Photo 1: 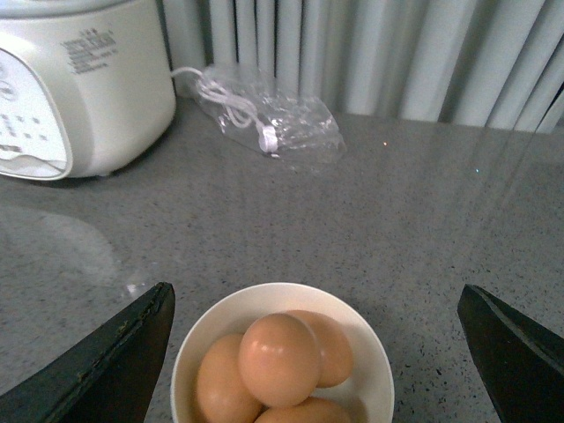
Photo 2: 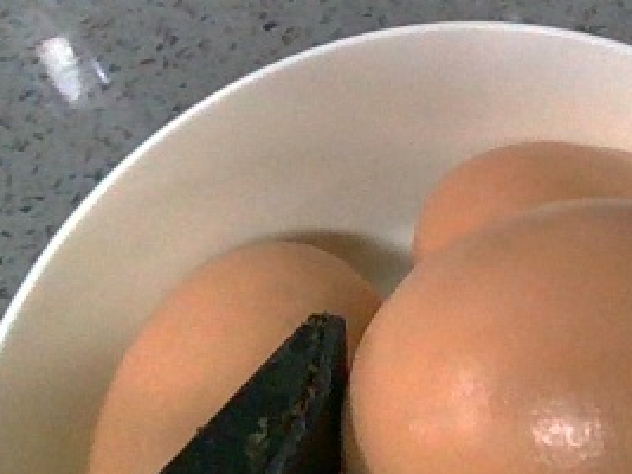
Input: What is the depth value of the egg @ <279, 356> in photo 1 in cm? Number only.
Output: 15.9
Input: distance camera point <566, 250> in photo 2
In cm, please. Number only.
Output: 8.0
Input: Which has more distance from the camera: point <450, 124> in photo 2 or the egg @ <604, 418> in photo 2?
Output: point <450, 124> in photo 2
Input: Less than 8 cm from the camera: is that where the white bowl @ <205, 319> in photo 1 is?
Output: Nope
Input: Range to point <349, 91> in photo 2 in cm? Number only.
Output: 13.3
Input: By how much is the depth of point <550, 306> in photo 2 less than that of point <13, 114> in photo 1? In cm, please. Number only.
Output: 22.7
